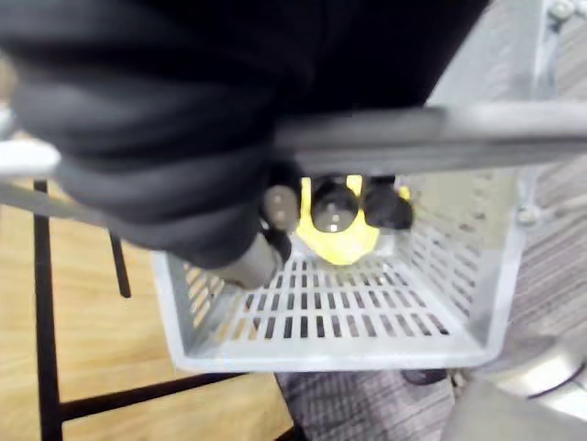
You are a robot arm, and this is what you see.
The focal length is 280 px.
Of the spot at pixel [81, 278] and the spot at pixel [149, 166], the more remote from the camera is the spot at pixel [81, 278].
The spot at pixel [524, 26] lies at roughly 15.1 cm from the camera.
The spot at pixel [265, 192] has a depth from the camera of 8.1 cm.
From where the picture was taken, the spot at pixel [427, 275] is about 28.3 cm away.
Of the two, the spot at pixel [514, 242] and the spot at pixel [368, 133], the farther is the spot at pixel [514, 242].
